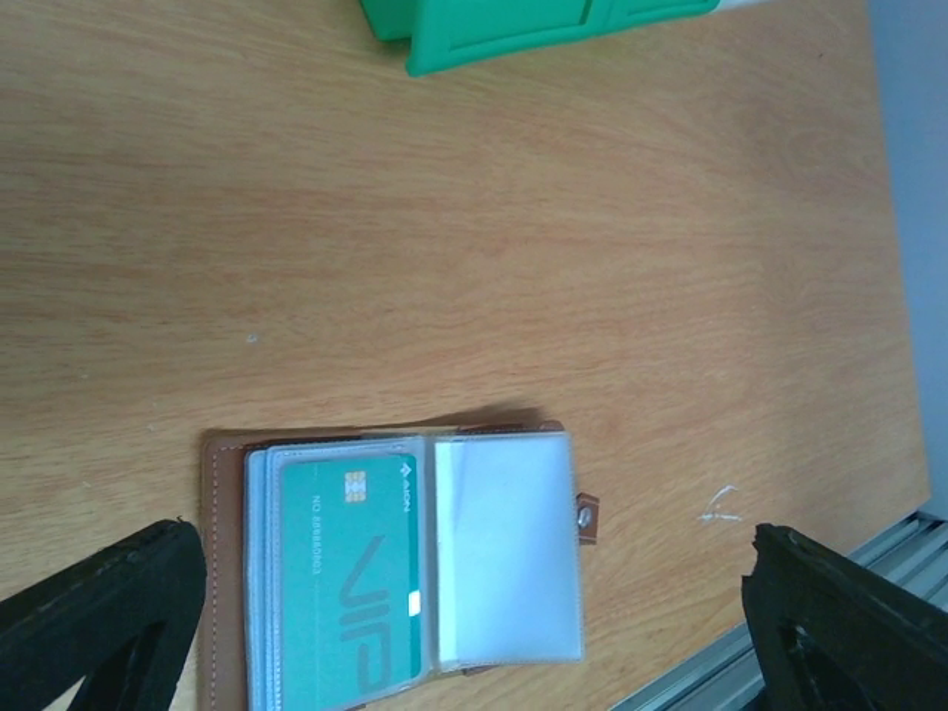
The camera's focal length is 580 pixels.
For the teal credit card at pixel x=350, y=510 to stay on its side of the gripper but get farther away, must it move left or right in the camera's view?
left
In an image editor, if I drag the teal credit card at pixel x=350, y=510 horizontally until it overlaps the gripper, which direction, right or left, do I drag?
right
